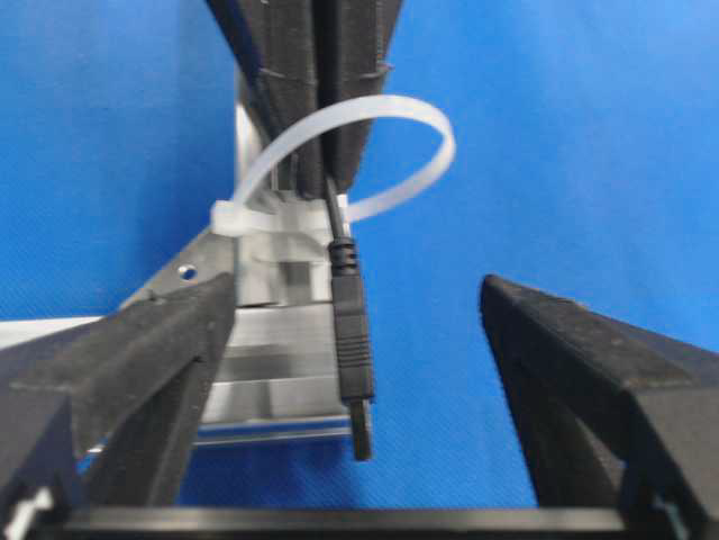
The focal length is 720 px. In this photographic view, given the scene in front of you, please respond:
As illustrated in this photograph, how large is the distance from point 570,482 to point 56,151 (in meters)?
0.18

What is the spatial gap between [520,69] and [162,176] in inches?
5.08

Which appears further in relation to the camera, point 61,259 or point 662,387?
point 61,259

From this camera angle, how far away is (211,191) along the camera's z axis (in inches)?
8.69

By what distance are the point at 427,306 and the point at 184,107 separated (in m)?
0.10

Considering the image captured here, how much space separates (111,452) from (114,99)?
0.488 feet

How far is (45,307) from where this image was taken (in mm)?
203

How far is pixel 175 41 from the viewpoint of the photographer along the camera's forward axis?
0.24m

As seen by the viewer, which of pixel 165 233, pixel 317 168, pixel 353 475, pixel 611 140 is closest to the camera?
pixel 317 168

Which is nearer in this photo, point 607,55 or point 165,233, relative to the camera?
point 165,233

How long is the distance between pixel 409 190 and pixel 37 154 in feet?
0.41

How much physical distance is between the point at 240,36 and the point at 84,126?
0.10 metres

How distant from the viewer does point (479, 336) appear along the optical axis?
209mm

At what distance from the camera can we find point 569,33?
0.26m

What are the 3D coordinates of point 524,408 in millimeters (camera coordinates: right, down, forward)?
(32, 26, 130)

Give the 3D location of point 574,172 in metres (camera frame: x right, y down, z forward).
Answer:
(0.075, -0.030, 0.235)

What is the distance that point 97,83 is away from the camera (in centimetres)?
23.6

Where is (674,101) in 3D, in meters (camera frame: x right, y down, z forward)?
(0.115, -0.057, 0.251)

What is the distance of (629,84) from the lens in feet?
0.83

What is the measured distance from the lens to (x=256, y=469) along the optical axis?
189 millimetres

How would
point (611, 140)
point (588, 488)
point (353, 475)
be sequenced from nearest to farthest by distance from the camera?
point (588, 488)
point (353, 475)
point (611, 140)

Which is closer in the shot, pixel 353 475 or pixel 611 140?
pixel 353 475

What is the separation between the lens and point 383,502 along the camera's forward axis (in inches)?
7.39
